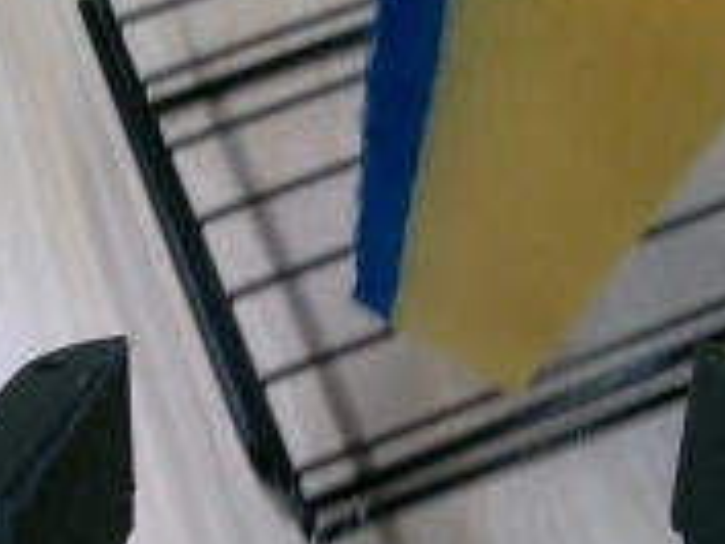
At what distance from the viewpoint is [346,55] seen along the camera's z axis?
9.02 inches

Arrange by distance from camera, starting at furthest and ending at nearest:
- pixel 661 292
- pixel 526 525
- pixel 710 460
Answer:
pixel 661 292 → pixel 526 525 → pixel 710 460

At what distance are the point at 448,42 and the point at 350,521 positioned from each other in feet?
0.36

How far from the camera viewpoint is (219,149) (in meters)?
0.22

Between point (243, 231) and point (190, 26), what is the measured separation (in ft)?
0.21

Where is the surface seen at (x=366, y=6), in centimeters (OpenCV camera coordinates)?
(0.1, -6.9, 23.6)

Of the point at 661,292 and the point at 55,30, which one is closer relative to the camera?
the point at 661,292

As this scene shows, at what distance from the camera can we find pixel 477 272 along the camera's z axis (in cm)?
13.7

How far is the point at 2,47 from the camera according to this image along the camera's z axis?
9.23 inches

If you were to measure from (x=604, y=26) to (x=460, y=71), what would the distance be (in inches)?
0.71

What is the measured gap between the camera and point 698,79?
0.10 metres

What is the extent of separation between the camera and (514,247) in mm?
128

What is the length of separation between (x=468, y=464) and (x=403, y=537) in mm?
21

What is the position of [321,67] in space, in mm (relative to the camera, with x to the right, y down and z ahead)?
(-11, -51, 228)

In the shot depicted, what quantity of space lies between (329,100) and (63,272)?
77mm

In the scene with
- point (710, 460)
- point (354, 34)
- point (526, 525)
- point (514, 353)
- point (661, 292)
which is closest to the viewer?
point (710, 460)

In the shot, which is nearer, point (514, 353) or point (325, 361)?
point (514, 353)

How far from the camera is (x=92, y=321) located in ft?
0.66

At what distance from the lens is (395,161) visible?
0.404 ft

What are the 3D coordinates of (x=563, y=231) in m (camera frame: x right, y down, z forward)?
(0.027, -0.005, 0.122)

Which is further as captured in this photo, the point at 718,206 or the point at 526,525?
the point at 718,206

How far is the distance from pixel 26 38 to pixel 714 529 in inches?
8.23

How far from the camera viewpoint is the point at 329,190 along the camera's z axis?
213mm
